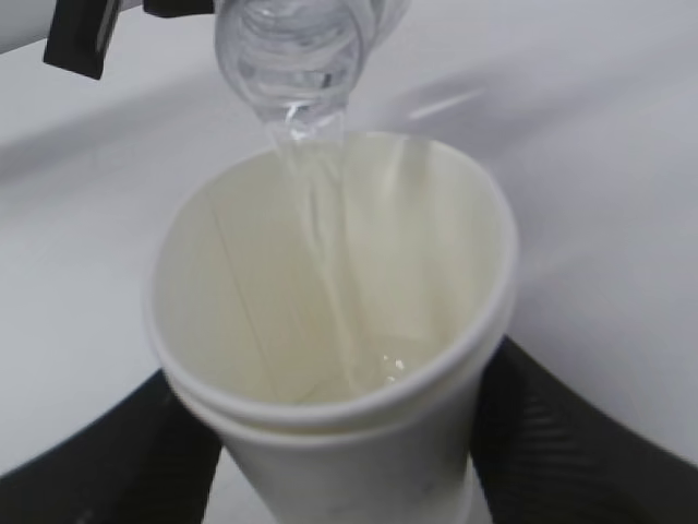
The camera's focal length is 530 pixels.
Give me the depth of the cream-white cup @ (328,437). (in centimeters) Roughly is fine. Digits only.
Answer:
8
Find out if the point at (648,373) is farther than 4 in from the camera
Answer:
yes
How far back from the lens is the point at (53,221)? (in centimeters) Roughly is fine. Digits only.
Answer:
31
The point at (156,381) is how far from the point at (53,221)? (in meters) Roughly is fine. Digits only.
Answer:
0.26
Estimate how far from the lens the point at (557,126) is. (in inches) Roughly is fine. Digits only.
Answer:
11
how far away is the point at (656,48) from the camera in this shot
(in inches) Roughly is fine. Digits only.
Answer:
12
